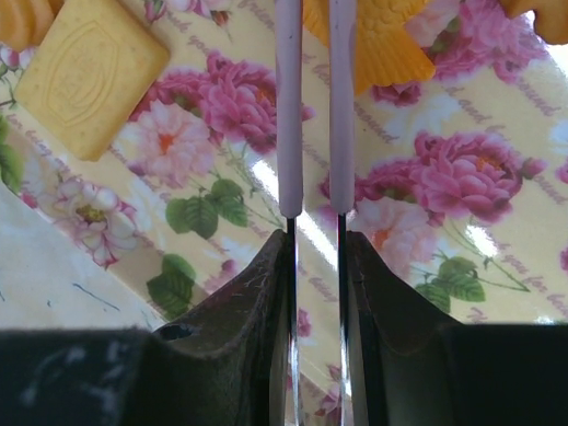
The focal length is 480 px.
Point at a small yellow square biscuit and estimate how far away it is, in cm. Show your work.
Pixel: (99, 61)
Edge pixels: (45, 39), (136, 103)
Span in pixels = √((136 − 45)² + (103 − 39)²) = 111 px
Real span ≈ 3.5 cm
Depth = focal length × real span / span in pixels = 480 × 3.5 / 111 = 15.1 cm
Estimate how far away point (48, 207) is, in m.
0.176
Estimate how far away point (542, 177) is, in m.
0.137
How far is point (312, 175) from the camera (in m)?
0.155
